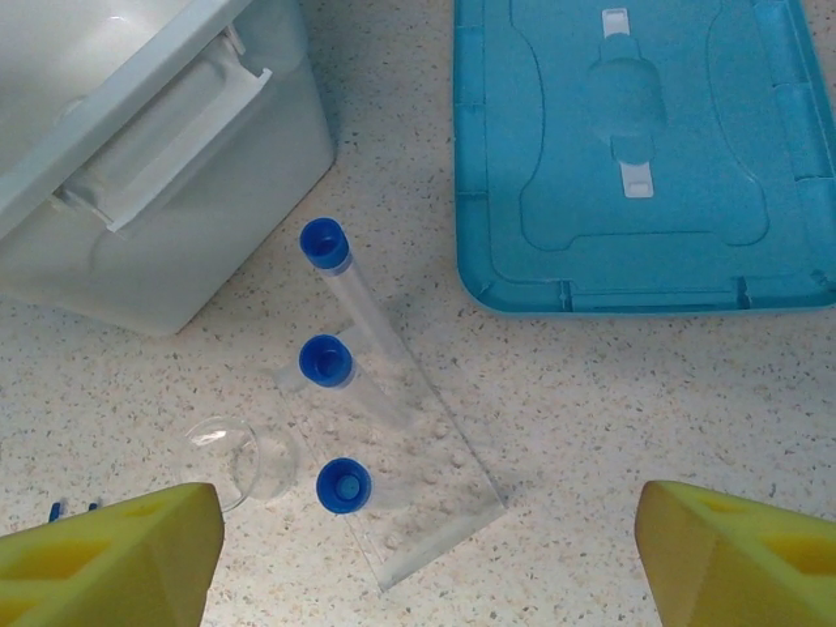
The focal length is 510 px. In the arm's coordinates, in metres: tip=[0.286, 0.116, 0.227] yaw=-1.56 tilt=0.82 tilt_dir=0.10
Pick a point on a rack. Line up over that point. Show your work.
Rack: at (438, 503)
Where the gripper would land: (463, 508)
Gap right in the picture: about -0.015 m
Gap up in the picture: about 0.003 m
Picture right, in the arm's axes = (cos(yaw), sin(yaw)) = (cos(-1.56), sin(-1.56)) = (0.011, -1.000)
Picture up, in the arm's axes = (-sin(yaw), cos(yaw)) = (1.000, 0.011)
Move = gap right * picture right + gap up * picture up = -0.015 * (0.011, -1.000) + 0.003 * (1.000, 0.011) = (0.003, 0.015) m
Goal = tip + move = (0.286, 0.116) + (0.003, 0.015) = (0.289, 0.131) m
Length of the move = sqrt(0.003^2 + 0.015^2) = 0.015 m
Lined up before the move (within 0.02 m)? 0.015 < 0.02, so yes
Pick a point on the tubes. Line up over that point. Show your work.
Tubes: at (325, 361)
Where the gripper would land: (463, 508)
Gap right in the picture: about -0.037 m
Gap up in the picture: about 0.044 m
Picture right, in the arm's axes = (cos(yaw), sin(yaw)) = (cos(-1.56), sin(-1.56)) = (0.011, -1.000)
Picture up, in the arm's axes = (-sin(yaw), cos(yaw)) = (1.000, 0.011)
Move = gap right * picture right + gap up * picture up = -0.037 * (0.011, -1.000) + 0.044 * (1.000, 0.011) = (0.044, 0.037) m
Goal = tip + move = (0.286, 0.116) + (0.044, 0.037) = (0.330, 0.153) m
Length of the move = sqrt(0.044^2 + 0.037^2) = 0.057 m
Lined up before the move (within 0.02 m)? 0.057 >= 0.02, so no
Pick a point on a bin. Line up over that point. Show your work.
Bin: at (157, 183)
Where the gripper would land: (463, 508)
Gap right in the picture: about -0.125 m
Gap up in the picture: about 0.134 m
Picture right, in the arm's axes = (cos(yaw), sin(yaw)) = (cos(-1.56), sin(-1.56)) = (0.011, -1.000)
Picture up, in the arm's axes = (-sin(yaw), cos(yaw)) = (1.000, 0.011)
Move = gap right * picture right + gap up * picture up = -0.125 * (0.011, -1.000) + 0.134 * (1.000, 0.011) = (0.133, 0.126) m
Goal = tip + move = (0.286, 0.116) + (0.133, 0.126) = (0.419, 0.242) m
Length of the move = sqrt(0.133^2 + 0.126^2) = 0.183 m
Lined up before the move (within 0.02 m)? 0.183 >= 0.02, so no
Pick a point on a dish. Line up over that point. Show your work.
Dish: at (248, 464)
Where the gripper would land: (463, 508)
Gap right in the picture: about -0.132 m
Gap up in the picture: about 0.026 m
Picture right, in the arm's axes = (cos(yaw), sin(yaw)) = (cos(-1.56), sin(-1.56)) = (0.011, -1.000)
Picture up, in the arm's axes = (-sin(yaw), cos(yaw)) = (1.000, 0.011)
Move = gap right * picture right + gap up * picture up = -0.132 * (0.011, -1.000) + 0.026 * (1.000, 0.011) = (0.025, 0.132) m
Goal = tip + move = (0.286, 0.116) + (0.025, 0.132) = (0.311, 0.248) m
Length of the move = sqrt(0.025^2 + 0.132^2) = 0.134 m
Lined up before the move (within 0.02 m)? 0.134 >= 0.02, so no
